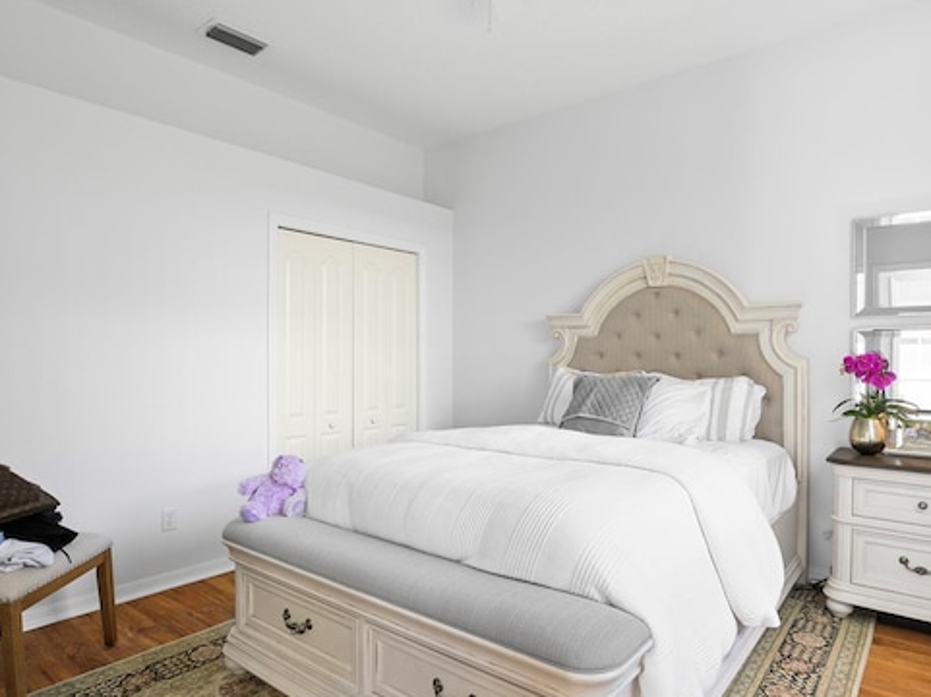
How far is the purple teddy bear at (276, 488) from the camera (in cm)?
222.1
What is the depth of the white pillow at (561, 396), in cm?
344.8
